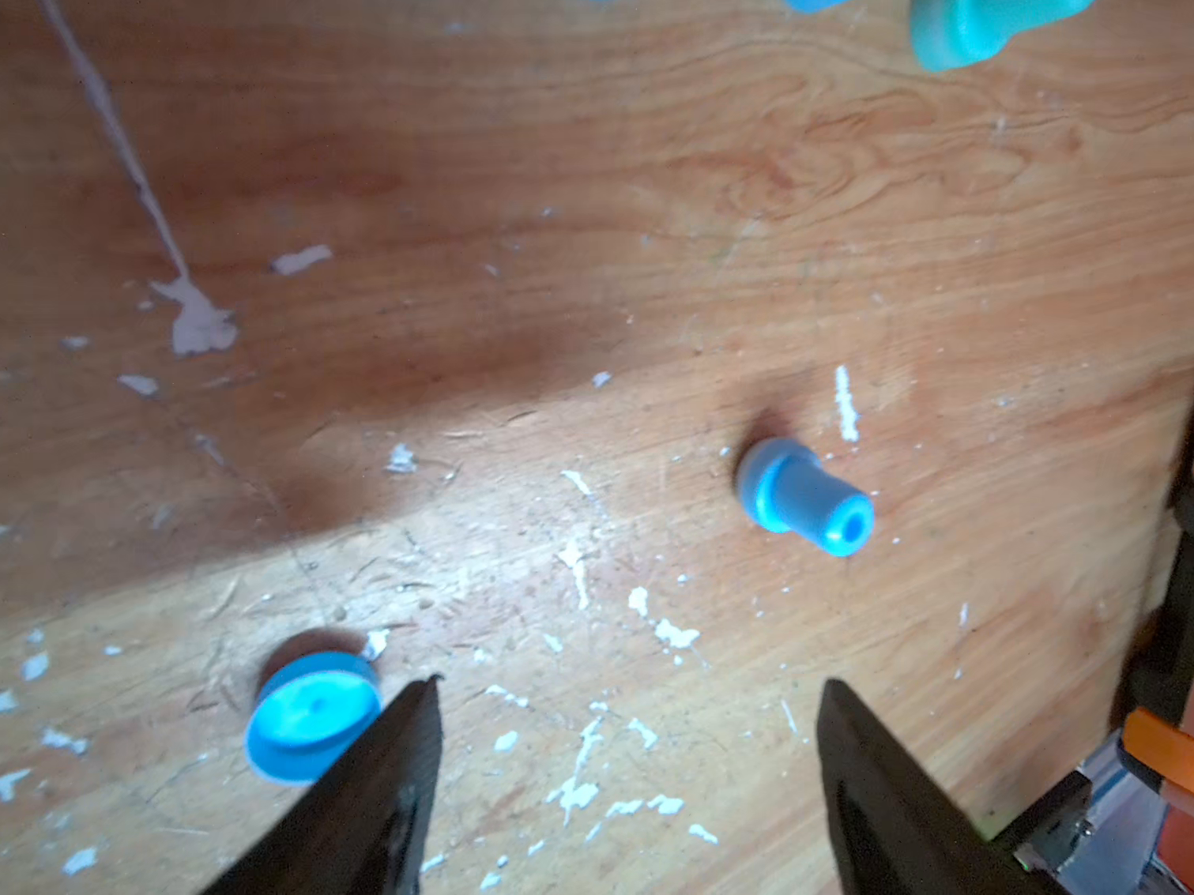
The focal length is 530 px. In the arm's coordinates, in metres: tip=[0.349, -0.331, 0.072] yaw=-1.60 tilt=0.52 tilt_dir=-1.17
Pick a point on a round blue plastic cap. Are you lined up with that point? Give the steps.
Round blue plastic cap: at (317, 702)
Where the gripper would land: (532, 564)
Gap right in the image ≈ -0.052 m
Gap up in the image ≈ -0.018 m
Image right, in the arm's axes = (cos(yaw), sin(yaw)) = (cos(-1.60), sin(-1.60)) = (-0.029, -1.000)
Image up, in the arm's axes = (-sin(yaw), cos(yaw)) = (1.000, -0.029)
Move = gap right × image right + gap up × image up = -0.052 × (-0.029, -1.000) + (-0.018) × (1.000, -0.029) = (-0.016, 0.053) m
New position = tip + move = (0.349, -0.331) + (-0.016, 0.053) = (0.333, -0.278) m
Distance to move = √((-0.016)² + 0.053²) = 0.055 m
Lined up (within 0.02 m)? 0.055 ≥ 0.02, so no
